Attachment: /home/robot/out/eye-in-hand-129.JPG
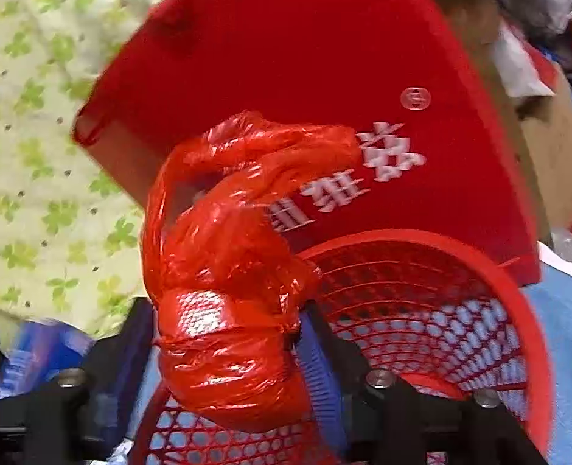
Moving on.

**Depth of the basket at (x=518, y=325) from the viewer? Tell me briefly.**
The camera is 13.2 centimeters from the basket at (x=518, y=325).

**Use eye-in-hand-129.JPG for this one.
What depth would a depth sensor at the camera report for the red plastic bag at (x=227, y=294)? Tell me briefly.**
Looks like 9.7 centimeters.

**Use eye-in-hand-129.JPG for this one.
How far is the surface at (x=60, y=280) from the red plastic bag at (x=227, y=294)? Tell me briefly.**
Roughly 106.4 centimeters in a straight line.

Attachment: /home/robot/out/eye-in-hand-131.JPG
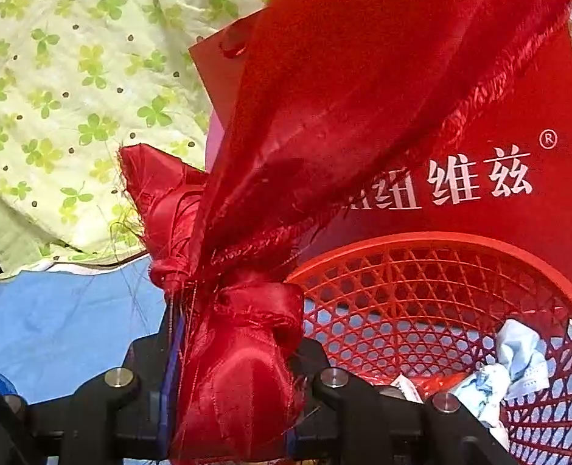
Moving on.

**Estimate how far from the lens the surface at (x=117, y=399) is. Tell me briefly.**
7.0 centimeters or so.

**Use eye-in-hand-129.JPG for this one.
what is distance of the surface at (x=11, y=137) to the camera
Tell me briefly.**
The surface at (x=11, y=137) sits about 89.2 centimeters away.

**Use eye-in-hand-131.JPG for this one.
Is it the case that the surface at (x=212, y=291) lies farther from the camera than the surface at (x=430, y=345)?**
no

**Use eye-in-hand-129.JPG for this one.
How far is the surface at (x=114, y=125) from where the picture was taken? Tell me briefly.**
Close to 23.5 centimeters.

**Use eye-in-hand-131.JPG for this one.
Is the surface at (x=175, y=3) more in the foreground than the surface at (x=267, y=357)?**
no

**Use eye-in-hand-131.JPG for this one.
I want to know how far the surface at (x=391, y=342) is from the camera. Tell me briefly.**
Its depth is about 29.8 centimeters.

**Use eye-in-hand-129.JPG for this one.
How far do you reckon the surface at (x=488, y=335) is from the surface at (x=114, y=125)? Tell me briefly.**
About 27.3 centimeters, straight-line.

